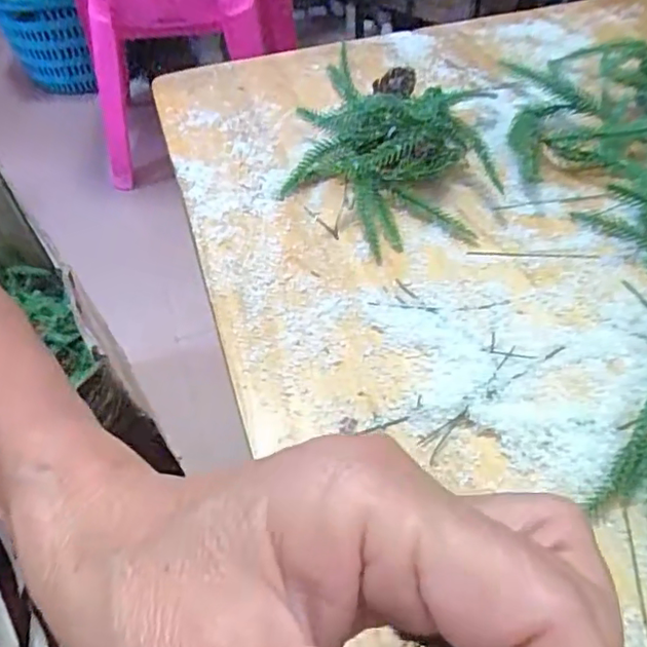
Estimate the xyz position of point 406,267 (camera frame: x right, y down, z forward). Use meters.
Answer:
(0.047, -0.031, 0.336)

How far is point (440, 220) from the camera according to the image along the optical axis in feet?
1.18

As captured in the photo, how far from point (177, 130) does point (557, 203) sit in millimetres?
269

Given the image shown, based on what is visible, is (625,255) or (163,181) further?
(163,181)

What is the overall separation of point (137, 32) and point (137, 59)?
0.362ft

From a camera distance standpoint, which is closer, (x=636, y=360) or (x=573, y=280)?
(x=636, y=360)

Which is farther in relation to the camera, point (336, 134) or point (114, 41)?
point (114, 41)

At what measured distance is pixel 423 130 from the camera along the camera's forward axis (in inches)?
14.22

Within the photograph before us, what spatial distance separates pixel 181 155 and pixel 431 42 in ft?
0.80

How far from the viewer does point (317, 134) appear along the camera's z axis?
39.9 cm

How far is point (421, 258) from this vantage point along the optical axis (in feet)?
1.12

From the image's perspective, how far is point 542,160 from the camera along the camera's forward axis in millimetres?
394

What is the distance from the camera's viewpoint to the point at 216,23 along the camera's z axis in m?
1.35

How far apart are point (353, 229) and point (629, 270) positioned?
15.6 centimetres

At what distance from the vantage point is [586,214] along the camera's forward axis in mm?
358

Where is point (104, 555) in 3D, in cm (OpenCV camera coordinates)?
(-4.4, 4.6, 12.0)

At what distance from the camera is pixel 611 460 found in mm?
252

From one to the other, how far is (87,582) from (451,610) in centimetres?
7.1

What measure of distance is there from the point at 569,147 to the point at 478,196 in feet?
0.22

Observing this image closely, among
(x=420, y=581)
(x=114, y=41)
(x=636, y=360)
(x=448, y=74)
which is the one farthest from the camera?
(x=114, y=41)

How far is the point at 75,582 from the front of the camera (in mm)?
121

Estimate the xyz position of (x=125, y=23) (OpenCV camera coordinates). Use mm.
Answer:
(-472, -716, 1425)

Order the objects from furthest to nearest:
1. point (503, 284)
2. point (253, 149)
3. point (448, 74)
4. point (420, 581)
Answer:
point (448, 74), point (253, 149), point (503, 284), point (420, 581)
